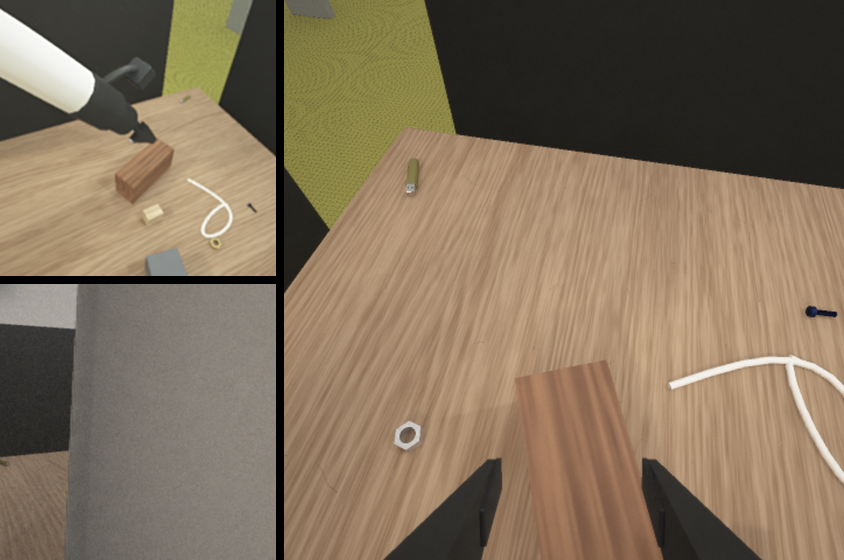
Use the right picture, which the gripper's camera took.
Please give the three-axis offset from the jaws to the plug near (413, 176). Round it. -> Left: 17 cm, up: 14 cm and forward: 28 cm
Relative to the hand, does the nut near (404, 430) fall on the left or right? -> Left
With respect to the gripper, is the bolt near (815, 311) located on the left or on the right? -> Right
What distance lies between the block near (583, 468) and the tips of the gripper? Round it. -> 7 cm
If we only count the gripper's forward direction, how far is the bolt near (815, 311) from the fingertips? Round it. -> 20 cm
